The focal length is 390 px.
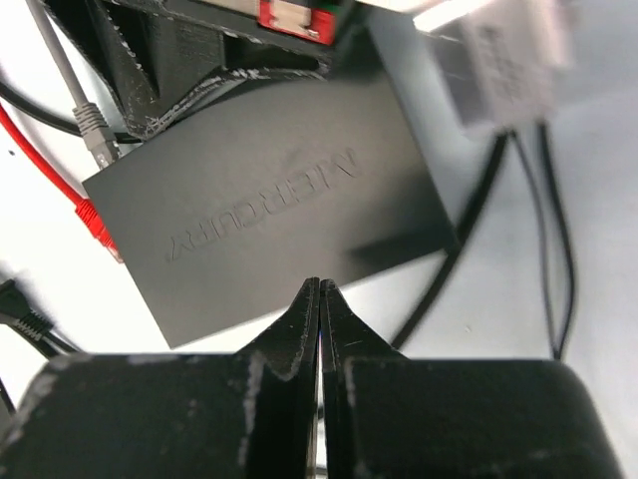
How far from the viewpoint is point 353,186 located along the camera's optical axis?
165mm

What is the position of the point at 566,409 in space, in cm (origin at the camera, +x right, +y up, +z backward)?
(2.0, -1.4, -3.1)

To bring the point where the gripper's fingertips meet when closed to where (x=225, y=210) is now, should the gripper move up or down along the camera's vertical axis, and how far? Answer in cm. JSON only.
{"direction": "up", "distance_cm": 3.2}

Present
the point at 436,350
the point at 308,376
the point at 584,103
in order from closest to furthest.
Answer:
the point at 308,376 → the point at 584,103 → the point at 436,350

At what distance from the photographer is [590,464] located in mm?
29

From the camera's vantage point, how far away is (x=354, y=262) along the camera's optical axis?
0.571 ft

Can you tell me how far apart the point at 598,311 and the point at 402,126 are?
12.5 cm

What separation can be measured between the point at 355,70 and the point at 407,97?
3.5cm

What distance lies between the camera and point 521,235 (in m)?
0.18

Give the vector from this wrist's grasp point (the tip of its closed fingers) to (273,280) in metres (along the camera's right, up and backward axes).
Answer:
(-0.023, -0.001, -0.036)

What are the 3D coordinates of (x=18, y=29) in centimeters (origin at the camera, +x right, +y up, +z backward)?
(-17.3, 12.0, -21.9)

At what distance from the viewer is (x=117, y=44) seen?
0.478ft

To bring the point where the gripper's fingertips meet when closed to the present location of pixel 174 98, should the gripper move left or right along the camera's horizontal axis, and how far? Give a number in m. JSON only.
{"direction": "left", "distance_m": 0.060}

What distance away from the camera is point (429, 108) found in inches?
6.90

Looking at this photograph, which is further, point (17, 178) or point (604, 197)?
point (17, 178)

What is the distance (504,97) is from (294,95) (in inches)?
3.35

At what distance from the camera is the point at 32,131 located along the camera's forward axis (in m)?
0.23

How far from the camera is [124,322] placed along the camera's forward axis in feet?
0.83

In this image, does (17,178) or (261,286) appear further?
(17,178)

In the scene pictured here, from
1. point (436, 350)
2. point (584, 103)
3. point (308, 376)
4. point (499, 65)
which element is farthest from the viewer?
point (436, 350)

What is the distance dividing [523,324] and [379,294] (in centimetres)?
7.1

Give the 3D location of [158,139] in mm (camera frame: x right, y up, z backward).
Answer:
(-78, 49, -183)

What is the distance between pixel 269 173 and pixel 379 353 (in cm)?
11.4

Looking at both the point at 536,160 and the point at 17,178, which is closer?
the point at 536,160

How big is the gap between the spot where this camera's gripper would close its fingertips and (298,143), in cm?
6.3

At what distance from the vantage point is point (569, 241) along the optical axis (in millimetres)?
174

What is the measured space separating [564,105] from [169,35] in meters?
0.16
